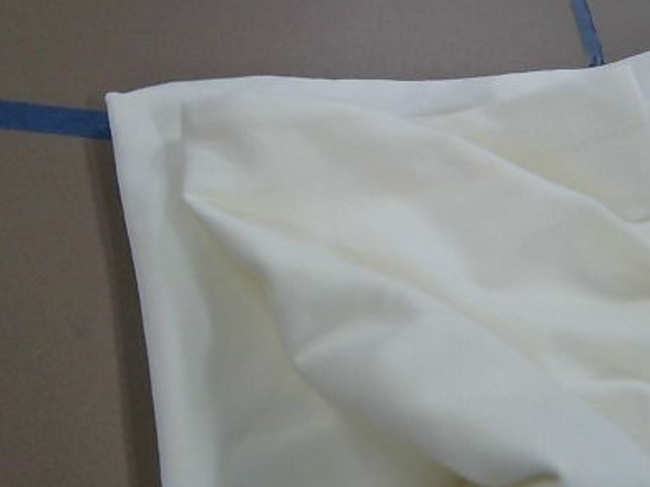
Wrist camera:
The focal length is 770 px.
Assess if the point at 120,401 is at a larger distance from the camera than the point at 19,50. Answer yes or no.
No
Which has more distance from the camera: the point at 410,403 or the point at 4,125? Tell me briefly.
The point at 4,125 is more distant.
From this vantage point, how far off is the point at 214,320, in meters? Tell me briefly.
The point at 214,320 sits about 0.219 metres away.
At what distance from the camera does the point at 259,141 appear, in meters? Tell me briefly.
It's 0.243 metres away.
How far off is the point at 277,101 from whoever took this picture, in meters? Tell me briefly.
Around 0.250 metres.
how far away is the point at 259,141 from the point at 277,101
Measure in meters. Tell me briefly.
Approximately 0.016 metres.
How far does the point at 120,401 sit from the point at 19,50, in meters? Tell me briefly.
Just about 0.115 metres.
